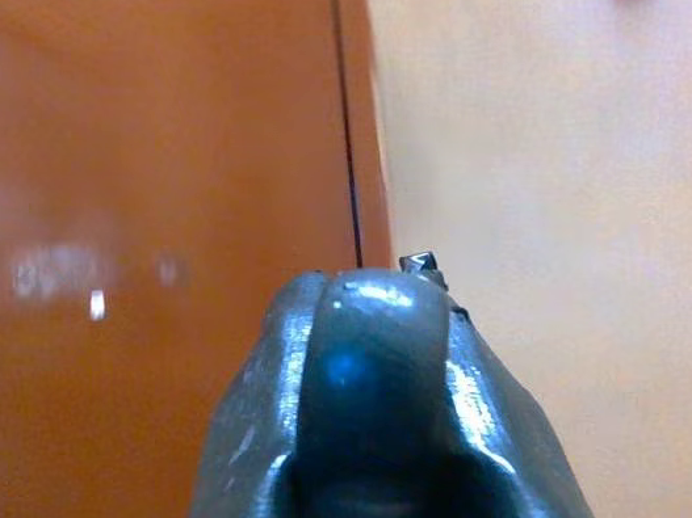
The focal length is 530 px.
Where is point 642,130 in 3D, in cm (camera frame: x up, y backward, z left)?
(12.6, -53.3, -29.1)

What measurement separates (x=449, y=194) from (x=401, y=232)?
0.069m

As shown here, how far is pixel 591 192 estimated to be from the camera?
54.7 centimetres

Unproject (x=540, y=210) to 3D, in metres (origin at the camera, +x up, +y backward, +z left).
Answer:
(0.050, -0.560, -0.201)

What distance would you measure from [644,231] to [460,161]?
0.194 metres

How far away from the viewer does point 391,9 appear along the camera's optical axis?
0.613 metres

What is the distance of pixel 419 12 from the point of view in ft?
1.958

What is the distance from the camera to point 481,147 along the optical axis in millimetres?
577

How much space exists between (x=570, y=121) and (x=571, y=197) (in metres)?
0.077

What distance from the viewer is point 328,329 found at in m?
0.061

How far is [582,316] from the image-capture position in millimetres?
539

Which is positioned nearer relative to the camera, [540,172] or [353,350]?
[353,350]

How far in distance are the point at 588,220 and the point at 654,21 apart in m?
0.202

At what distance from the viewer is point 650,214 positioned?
53.2 centimetres

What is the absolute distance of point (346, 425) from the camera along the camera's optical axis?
57mm

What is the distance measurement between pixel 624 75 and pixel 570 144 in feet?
0.269

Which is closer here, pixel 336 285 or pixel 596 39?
pixel 336 285

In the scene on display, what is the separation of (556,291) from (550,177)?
119 millimetres

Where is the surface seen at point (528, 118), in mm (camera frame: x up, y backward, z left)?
(146, -562, -190)

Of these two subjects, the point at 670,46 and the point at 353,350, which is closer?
the point at 353,350

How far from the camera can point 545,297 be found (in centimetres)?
54.7
